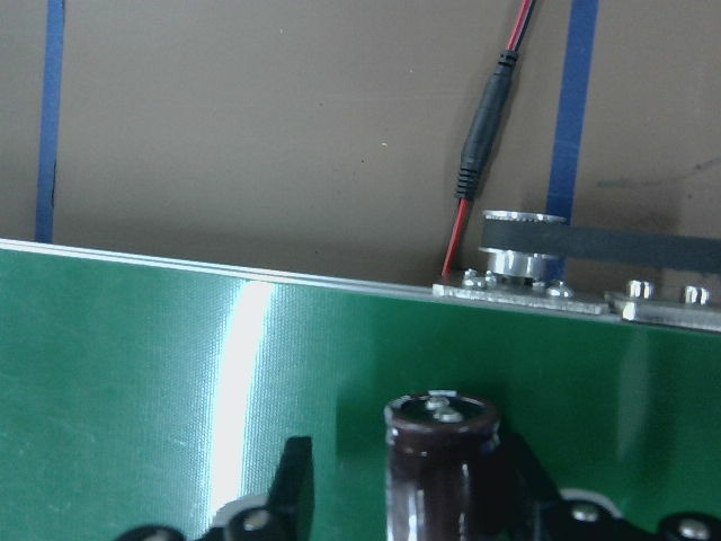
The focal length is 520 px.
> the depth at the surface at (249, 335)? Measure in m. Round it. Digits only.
0.17
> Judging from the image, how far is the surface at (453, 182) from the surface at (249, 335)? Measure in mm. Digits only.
105
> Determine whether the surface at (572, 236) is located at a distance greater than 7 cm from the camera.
Yes.
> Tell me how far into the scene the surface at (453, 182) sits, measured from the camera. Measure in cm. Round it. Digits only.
22
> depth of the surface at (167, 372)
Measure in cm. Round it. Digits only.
18
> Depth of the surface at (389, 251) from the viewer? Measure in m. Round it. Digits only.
0.22
